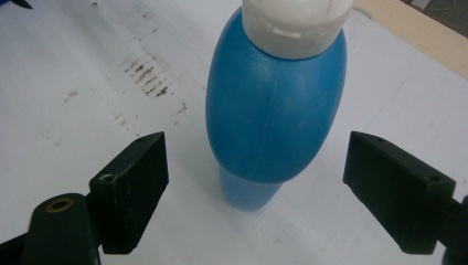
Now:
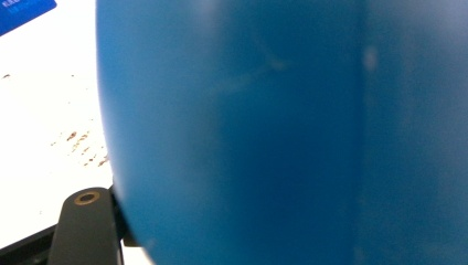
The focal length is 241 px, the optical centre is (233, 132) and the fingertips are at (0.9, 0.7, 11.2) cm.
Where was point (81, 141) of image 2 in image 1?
[146, 74]
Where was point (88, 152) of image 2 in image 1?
[150, 84]
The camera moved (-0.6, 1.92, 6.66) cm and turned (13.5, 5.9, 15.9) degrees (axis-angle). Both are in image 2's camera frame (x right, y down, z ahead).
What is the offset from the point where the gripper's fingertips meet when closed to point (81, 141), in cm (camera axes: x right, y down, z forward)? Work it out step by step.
Match in image 1: (146, 74)
Lens distortion: small
With the camera's turn undone = (146, 74) rotated by (-13.5, -5.9, -15.9) degrees = (113, 160)
Parallax in x = 113 - 81 = 32 px
Pixels from centre = 113 - 233 = -120 px
Depth = (focal length × move right - pixels from centre × move ahead) / parallax = (241 × (-0.6) - (-120) × 6.66) / 32 = (-144.6 - (-799.2)) / 32 = 654.6 / 32 = 20.5 cm
Right of the camera = (x - centre x) × depth / focal length = (81 - 233) × 20.5 / 241 = -12.9 cm
Down from the camera = (y - centre y) × depth / focal length = (141 - 132) × 20.5 / 241 = 0.8 cm
From the fingertips = (right, down, depth) - fingertips = (-12.9, 0.8, 20.5) - (0.9, 0.7, 11.2) = (-13.8, 0.1, 9.3) cm
If I closed now, would that point be between the fingertips? no
